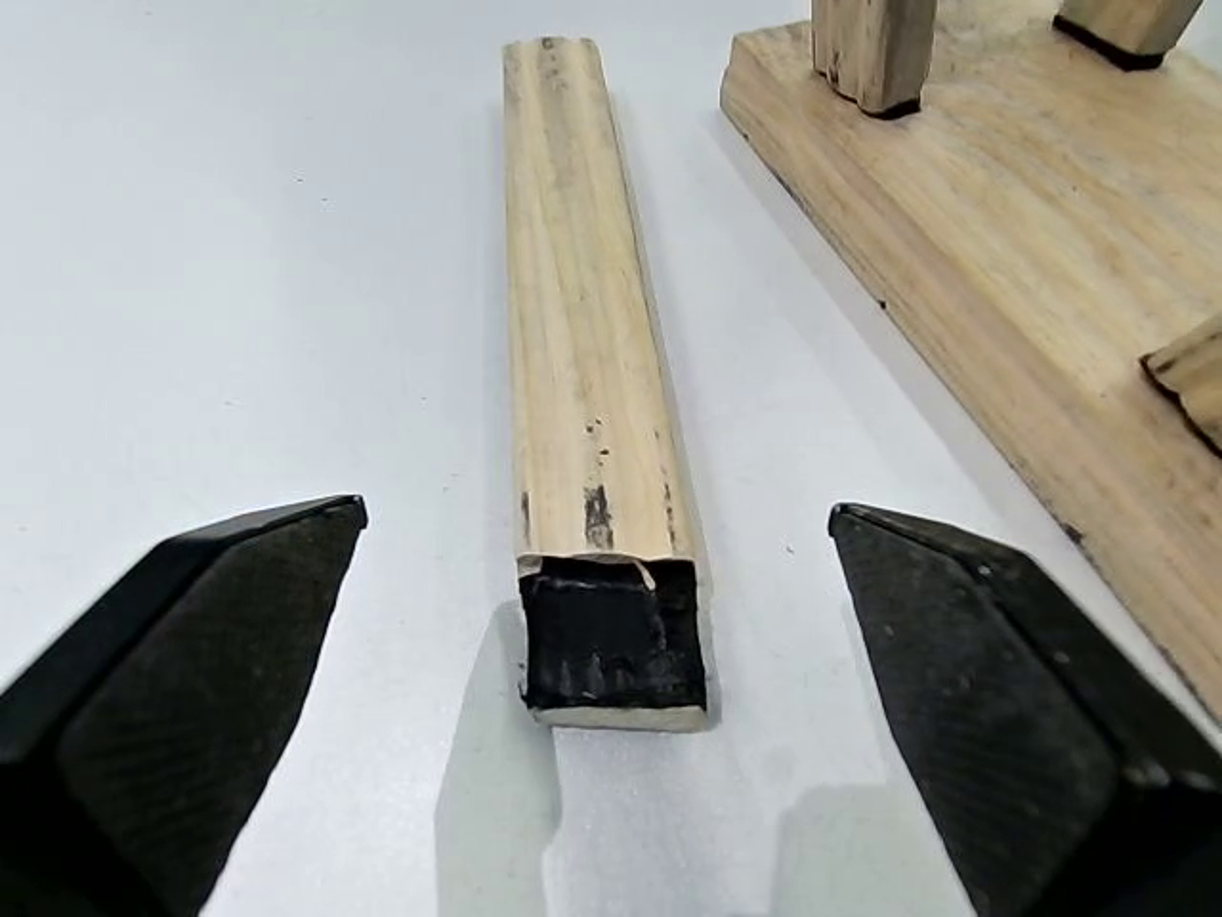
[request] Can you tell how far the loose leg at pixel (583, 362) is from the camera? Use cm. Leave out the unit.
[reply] 13.2
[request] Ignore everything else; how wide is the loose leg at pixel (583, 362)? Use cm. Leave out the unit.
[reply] 3.5
